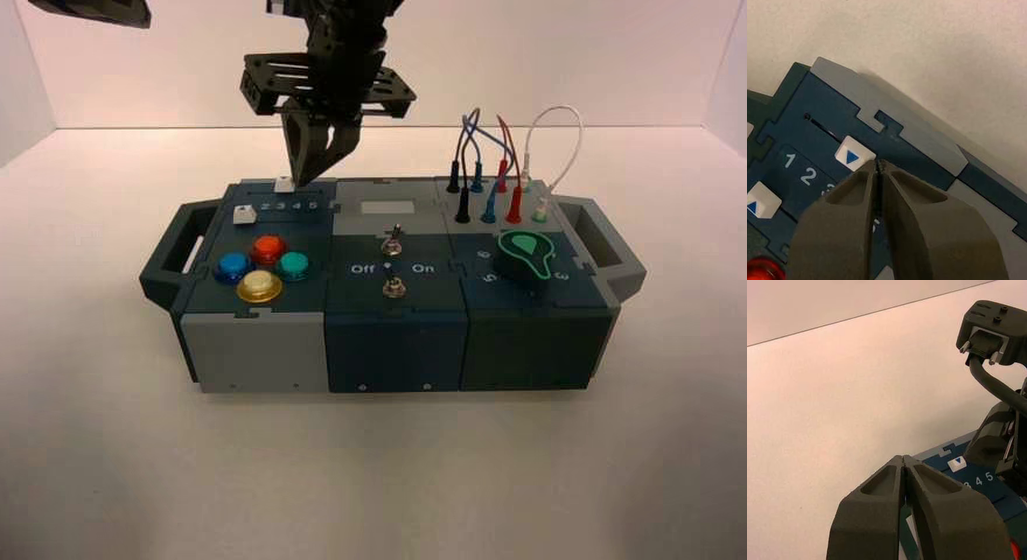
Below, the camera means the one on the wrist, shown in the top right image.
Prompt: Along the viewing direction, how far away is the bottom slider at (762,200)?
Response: approximately 16.0 centimeters

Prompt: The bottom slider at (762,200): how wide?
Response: approximately 2.0 centimeters

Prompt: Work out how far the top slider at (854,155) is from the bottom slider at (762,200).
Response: approximately 5.8 centimeters

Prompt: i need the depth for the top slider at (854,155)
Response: approximately 15.7 centimeters

